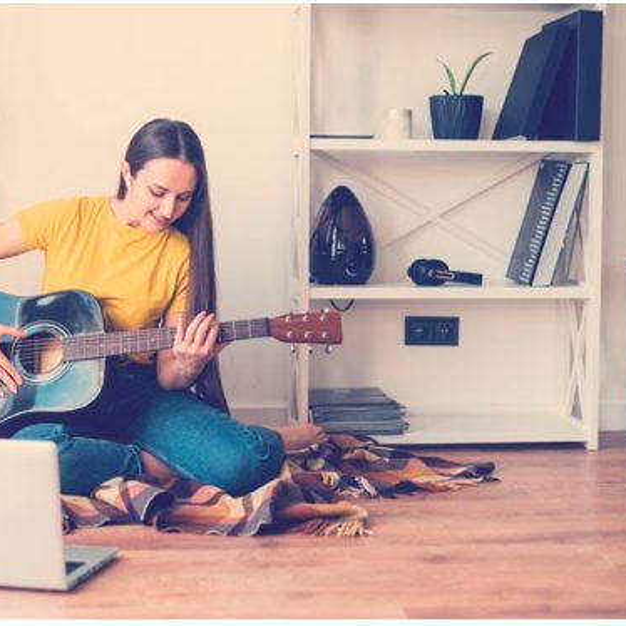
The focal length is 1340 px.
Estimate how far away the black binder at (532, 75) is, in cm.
320.3
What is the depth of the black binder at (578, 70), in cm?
316.2
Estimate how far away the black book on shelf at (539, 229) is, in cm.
336.5
